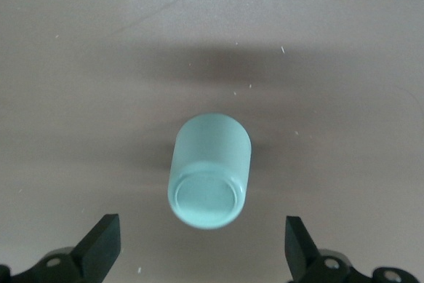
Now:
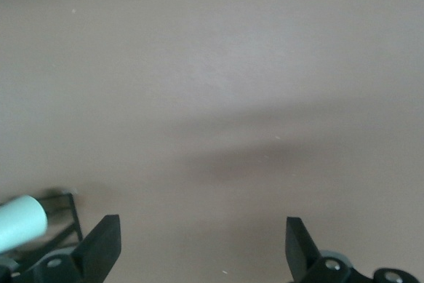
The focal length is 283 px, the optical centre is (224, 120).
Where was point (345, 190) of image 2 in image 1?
[381, 177]
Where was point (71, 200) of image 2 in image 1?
out of view
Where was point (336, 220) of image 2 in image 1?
[348, 222]
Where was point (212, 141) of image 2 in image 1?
[139, 28]
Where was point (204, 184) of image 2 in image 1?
[112, 117]
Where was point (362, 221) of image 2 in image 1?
[392, 232]
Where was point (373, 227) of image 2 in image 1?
[406, 243]
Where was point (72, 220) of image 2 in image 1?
out of view
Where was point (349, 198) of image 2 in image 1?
[384, 192]
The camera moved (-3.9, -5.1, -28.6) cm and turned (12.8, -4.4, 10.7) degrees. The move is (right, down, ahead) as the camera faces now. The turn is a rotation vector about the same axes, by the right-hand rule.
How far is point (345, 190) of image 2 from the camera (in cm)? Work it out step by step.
Match in image 1: (381, 177)
Lens distortion: small
With the camera's turn undone = (381, 177) rotated by (-12.8, 4.4, -10.7) degrees = (437, 214)
Shift in x = 437 − 345 = 92 px
Pixels from centre = 437 − 224 = 213 px
Depth = (focal length × move right − pixels from centre × move ahead) / shift = (283 × (-3.9) − 213 × (-28.6)) / 92 = (-1103.7 − (-6091.8)) / 92 = 4988.1 / 92 = 54.2 cm
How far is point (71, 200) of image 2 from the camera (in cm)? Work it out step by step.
Match in image 1: out of view, so can't triangulate
Depth ≈ 56.9 cm
